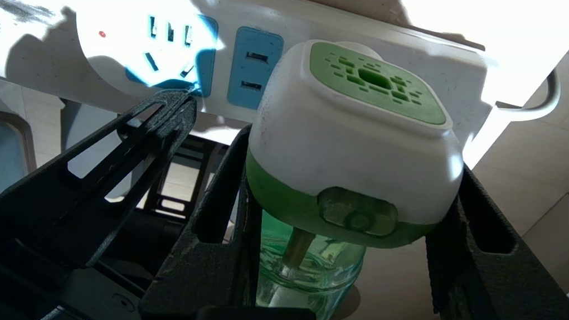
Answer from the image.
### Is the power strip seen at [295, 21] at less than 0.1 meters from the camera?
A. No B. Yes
A

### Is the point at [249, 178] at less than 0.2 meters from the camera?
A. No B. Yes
B

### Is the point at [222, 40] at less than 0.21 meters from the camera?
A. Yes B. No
A

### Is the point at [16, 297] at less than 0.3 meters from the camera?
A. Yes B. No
A

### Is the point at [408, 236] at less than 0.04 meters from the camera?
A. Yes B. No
B

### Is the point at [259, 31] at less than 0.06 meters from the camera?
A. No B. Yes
A

